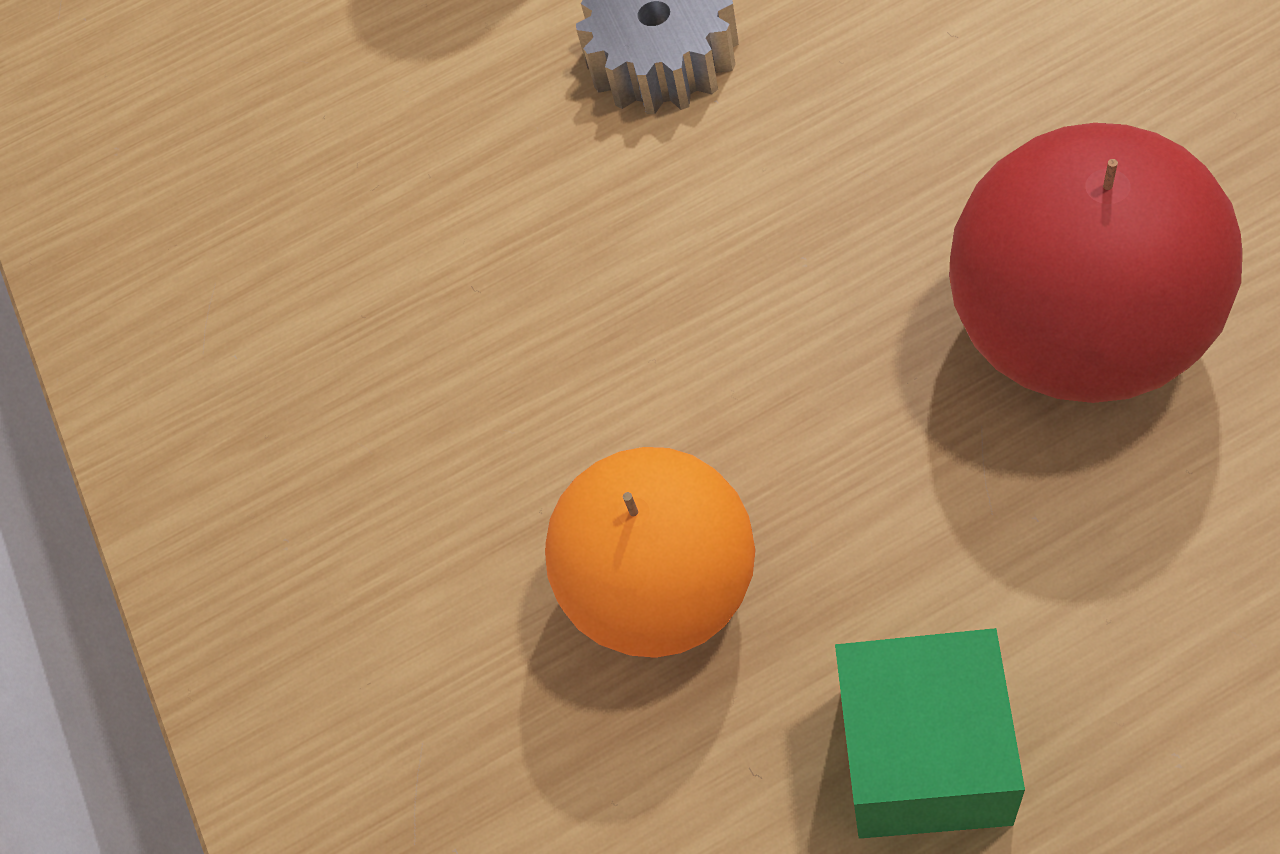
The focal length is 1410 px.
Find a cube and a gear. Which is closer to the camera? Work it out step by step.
Cube: at (929, 734), depth ≈ 35.2 cm
Gear: at (657, 48), depth ≈ 49.9 cm
Comparison: 35.2 < 49.9
Answer: cube
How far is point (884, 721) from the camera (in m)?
0.355
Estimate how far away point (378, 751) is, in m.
0.417
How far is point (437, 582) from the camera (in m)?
0.440
